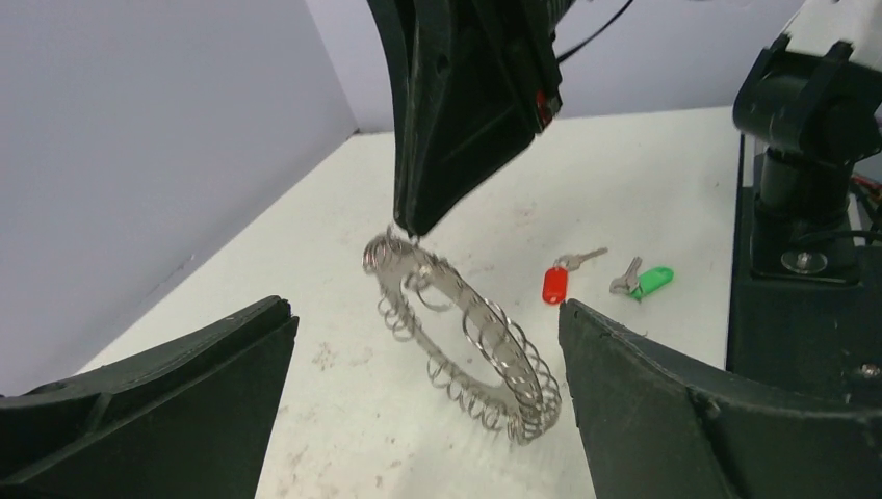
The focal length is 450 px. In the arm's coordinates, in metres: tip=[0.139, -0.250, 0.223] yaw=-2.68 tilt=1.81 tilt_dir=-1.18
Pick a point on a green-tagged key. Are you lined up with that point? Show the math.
Green-tagged key: at (656, 276)
Going straight down, the gripper lands: below the image
Offset right in the image ≈ 0.150 m
Offset up in the image ≈ 0.209 m
Image right, in the arm's axes = (cos(yaw), sin(yaw)) = (cos(-2.68), sin(-2.68)) = (-0.895, -0.445)
Image up, in the arm's axes = (-sin(yaw), cos(yaw)) = (0.445, -0.895)
Move = offset right × image right + offset up × image up = 0.150 × (-0.895, -0.445) + 0.209 × (0.445, -0.895) = (-0.041, -0.254) m
New position = tip + move = (0.139, -0.250) + (-0.041, -0.254) = (0.098, -0.504) m
Length of the move = √((-0.041)² + (-0.254)²) = 0.257 m
Lined up (within 0.02 m)? 0.257 ≥ 0.02, so no
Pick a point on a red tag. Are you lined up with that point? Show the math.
Red tag: at (555, 276)
Going straight down, the gripper lands: below the image
Offset right in the image ≈ 0.063 m
Offset up in the image ≈ 0.238 m
Image right, in the arm's axes = (cos(yaw), sin(yaw)) = (cos(-2.68), sin(-2.68)) = (-0.895, -0.445)
Image up, in the arm's axes = (-sin(yaw), cos(yaw)) = (0.445, -0.895)
Move = offset right × image right + offset up × image up = 0.063 × (-0.895, -0.445) + 0.238 × (0.445, -0.895) = (0.050, -0.241) m
New position = tip + move = (0.139, -0.250) + (0.050, -0.241) = (0.189, -0.491) m
Length of the move = √(0.050² + (-0.241)²) = 0.246 m
Lined up (within 0.02 m)? 0.246 ≥ 0.02, so no
